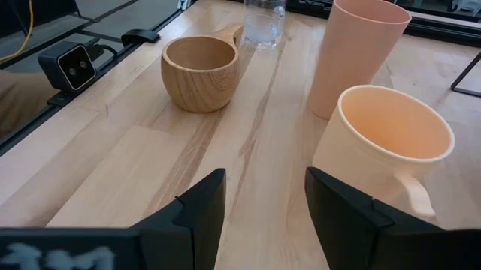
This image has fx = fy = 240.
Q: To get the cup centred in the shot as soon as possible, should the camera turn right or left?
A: right
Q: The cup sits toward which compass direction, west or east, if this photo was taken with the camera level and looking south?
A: west
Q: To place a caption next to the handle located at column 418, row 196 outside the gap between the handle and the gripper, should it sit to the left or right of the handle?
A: right
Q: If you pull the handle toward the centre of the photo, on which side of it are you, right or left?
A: left
